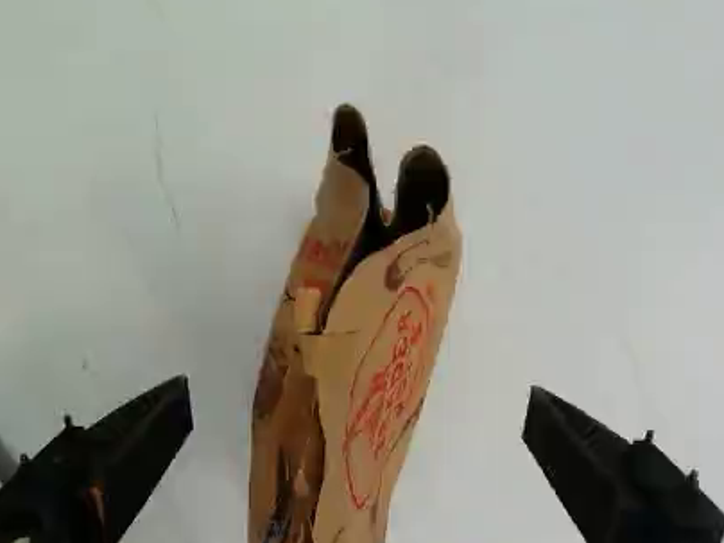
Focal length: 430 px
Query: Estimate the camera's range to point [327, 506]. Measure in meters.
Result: 0.218 meters
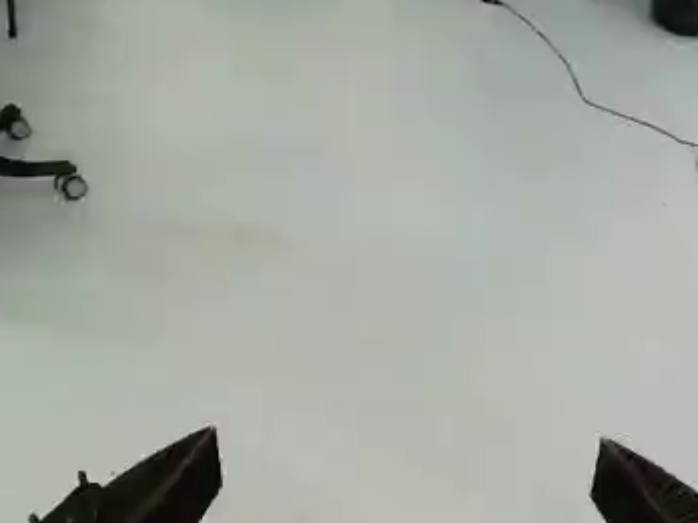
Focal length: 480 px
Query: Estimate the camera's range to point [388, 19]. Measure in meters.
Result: 2.284 meters
